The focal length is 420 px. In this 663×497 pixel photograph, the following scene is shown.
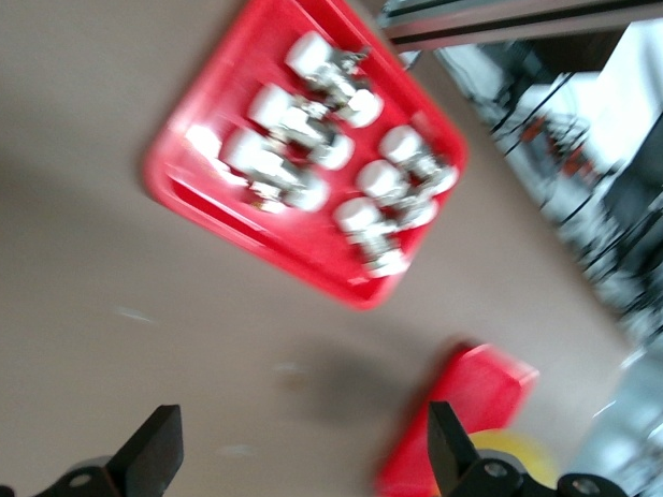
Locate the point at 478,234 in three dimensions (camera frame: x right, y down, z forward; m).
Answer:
(0.242, -0.023, 0.683)

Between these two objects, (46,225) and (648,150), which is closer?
(46,225)

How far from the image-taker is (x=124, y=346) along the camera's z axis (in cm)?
43.5

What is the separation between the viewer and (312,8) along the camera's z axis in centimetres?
42.2

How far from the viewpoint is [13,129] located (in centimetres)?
33.6

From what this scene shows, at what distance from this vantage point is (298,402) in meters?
0.587

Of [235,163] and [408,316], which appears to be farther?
[408,316]

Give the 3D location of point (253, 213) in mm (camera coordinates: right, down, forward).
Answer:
(-87, -39, 462)

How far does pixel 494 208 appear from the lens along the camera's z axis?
684mm

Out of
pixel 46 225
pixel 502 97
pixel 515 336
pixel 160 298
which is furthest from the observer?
pixel 515 336

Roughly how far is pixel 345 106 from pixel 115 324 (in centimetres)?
33.4

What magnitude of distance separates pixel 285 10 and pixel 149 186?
220 millimetres

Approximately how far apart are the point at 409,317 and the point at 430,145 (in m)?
0.266

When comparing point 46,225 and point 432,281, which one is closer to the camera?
point 46,225

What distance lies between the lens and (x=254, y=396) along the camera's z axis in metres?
0.544

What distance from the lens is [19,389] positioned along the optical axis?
396 mm

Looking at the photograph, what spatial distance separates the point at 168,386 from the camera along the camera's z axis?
477 mm

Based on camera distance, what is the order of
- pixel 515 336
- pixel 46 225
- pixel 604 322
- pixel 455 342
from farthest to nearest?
pixel 604 322
pixel 515 336
pixel 455 342
pixel 46 225

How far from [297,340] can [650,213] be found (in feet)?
3.085

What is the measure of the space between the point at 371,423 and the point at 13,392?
0.496 m

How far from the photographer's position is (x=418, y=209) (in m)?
0.539

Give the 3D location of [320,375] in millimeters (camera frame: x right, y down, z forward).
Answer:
(-15, 182, 594)

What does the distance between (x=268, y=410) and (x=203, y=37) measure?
455 mm
